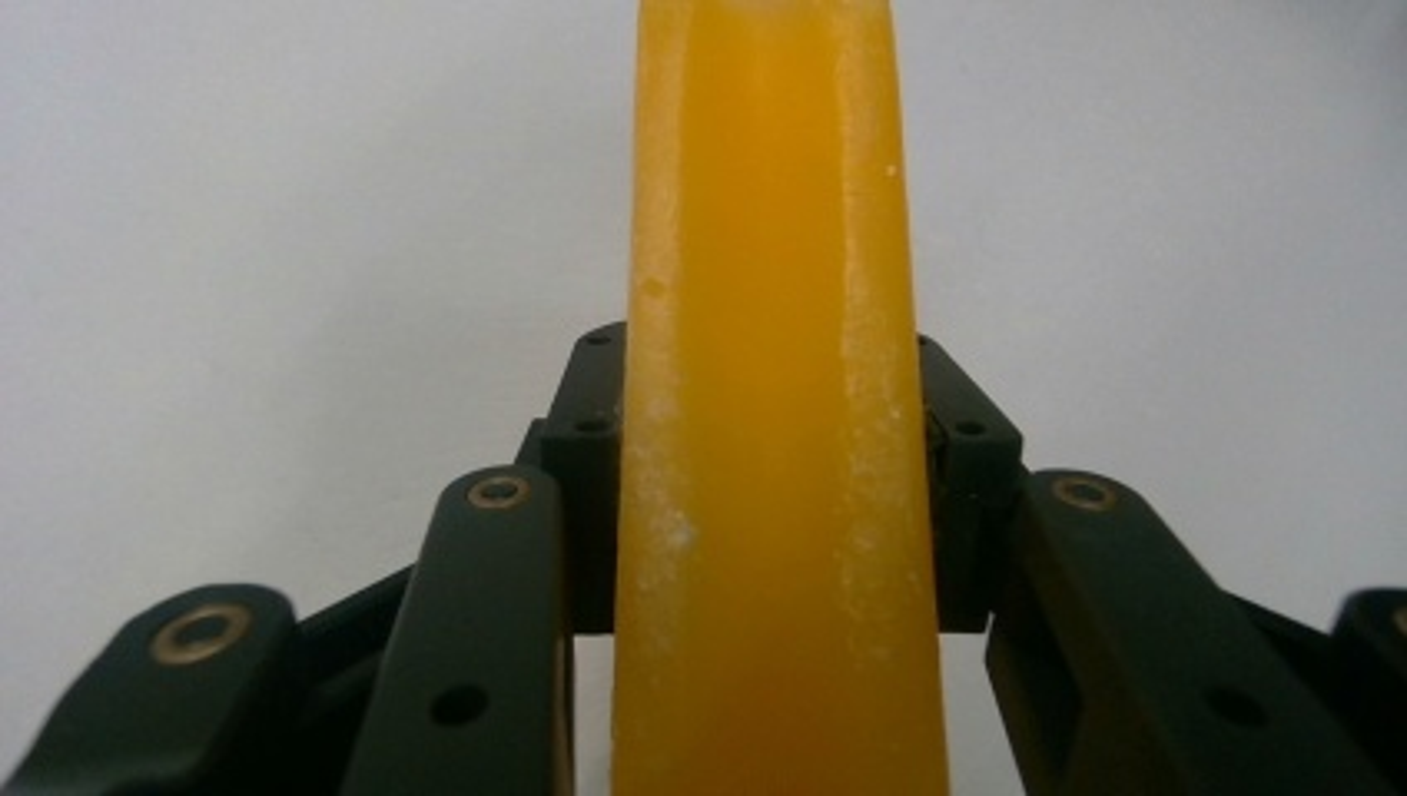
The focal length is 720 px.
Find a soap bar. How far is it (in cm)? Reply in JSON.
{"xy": [778, 694], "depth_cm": 6.8}
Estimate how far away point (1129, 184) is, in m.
0.19
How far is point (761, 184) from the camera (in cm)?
8.5
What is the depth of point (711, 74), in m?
0.09
